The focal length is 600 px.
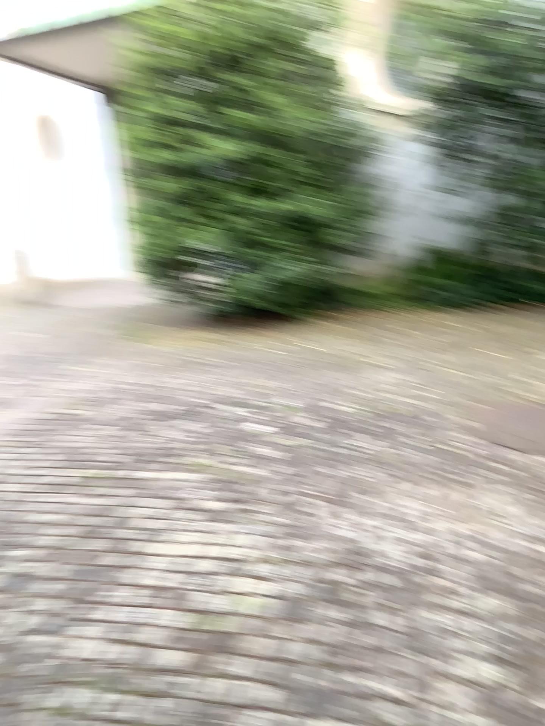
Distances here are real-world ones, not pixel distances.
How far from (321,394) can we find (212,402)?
33.3 inches

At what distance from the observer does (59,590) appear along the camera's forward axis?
2502mm

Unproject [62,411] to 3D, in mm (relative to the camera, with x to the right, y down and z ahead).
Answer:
(-1715, 409, 4914)

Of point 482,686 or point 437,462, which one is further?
point 437,462

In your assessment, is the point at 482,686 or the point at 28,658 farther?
the point at 28,658

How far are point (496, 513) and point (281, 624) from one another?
117 cm

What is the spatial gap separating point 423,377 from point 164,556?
2930 millimetres

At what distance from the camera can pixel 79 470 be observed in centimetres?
370

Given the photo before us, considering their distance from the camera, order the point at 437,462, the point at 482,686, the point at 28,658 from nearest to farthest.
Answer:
the point at 482,686
the point at 28,658
the point at 437,462

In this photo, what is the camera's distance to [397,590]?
227 cm

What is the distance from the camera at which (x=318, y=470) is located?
11.1ft

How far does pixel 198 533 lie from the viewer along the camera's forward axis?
9.31 ft

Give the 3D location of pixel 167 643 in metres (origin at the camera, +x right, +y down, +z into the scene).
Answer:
(-0.37, 0.99, 2.12)

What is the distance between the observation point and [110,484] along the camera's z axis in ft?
11.3

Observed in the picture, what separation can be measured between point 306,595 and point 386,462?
1.25 m

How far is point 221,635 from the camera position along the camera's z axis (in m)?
2.13

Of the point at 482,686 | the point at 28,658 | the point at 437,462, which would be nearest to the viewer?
the point at 482,686

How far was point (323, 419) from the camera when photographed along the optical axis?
13.7 feet

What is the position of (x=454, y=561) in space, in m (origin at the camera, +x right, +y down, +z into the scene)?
(0.72, 0.80, 2.40)

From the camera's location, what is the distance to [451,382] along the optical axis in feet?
15.6

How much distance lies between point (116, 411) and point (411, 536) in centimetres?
286

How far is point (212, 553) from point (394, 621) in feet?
2.90
